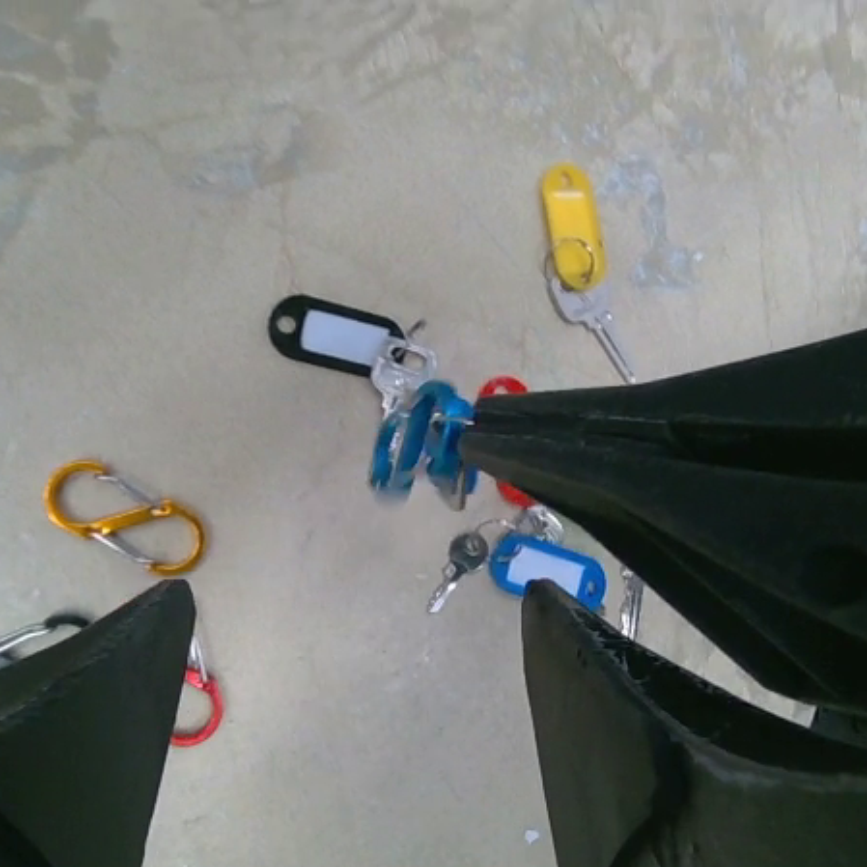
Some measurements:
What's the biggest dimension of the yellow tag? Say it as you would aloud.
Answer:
Five centimetres
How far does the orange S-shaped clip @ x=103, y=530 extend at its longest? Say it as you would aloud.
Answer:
Five centimetres
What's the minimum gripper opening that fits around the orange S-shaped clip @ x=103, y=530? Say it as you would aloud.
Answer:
Two centimetres
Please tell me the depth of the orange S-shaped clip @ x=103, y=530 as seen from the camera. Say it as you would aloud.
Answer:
Twenty-three centimetres
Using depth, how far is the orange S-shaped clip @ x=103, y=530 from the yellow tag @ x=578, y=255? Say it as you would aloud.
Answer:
Twenty centimetres
